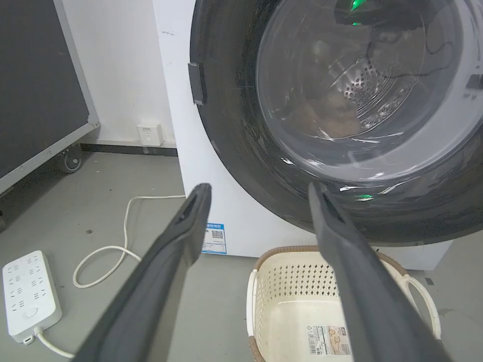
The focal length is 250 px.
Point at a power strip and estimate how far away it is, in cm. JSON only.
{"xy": [33, 308], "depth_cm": 52.4}
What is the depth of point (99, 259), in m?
0.675
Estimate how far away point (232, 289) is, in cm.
60.4
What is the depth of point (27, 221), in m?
0.796
